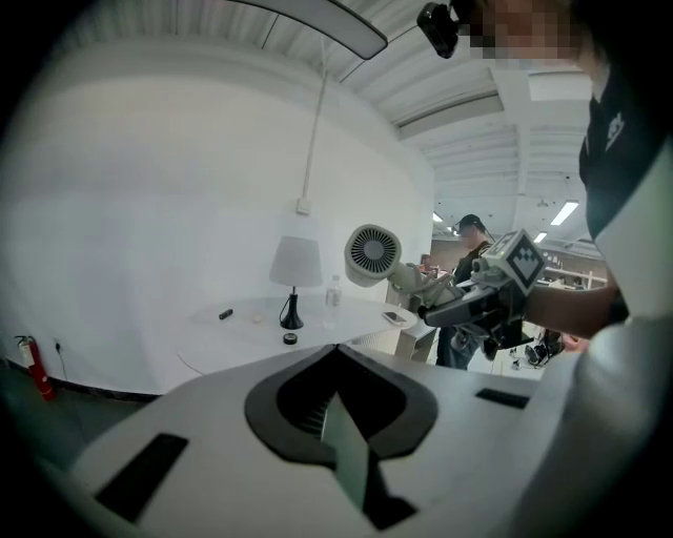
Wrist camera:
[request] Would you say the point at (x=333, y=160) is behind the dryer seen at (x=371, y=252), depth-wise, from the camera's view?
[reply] Yes
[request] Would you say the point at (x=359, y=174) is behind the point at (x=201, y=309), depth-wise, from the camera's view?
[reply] Yes
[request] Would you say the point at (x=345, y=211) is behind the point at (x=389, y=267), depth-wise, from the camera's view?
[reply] Yes
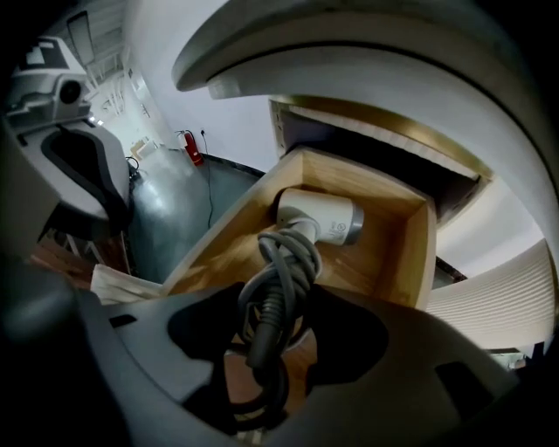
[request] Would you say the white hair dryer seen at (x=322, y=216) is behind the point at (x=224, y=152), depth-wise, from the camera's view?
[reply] No
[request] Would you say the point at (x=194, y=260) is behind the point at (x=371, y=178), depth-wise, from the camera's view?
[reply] No
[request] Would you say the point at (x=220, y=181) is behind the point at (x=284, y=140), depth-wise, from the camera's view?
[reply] Yes
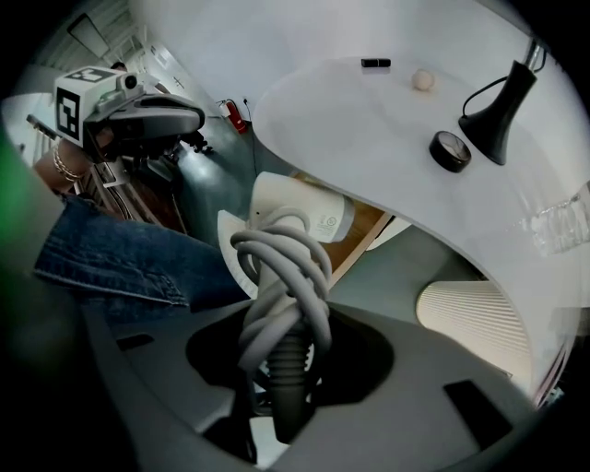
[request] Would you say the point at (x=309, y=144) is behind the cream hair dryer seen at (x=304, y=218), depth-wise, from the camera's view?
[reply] Yes
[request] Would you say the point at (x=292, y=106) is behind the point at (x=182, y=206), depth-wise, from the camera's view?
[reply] No
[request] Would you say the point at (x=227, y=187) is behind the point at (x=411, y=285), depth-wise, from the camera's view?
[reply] Yes
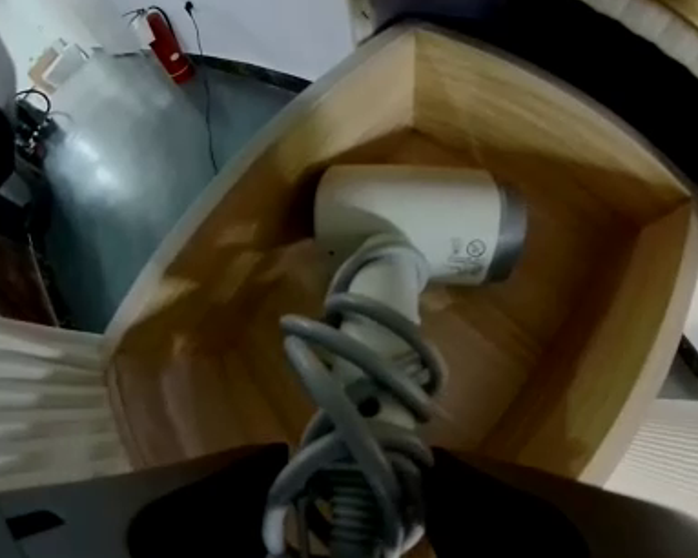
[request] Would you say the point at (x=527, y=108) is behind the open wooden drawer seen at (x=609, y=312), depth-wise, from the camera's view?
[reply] Yes
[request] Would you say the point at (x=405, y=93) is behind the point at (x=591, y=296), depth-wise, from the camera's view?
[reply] Yes
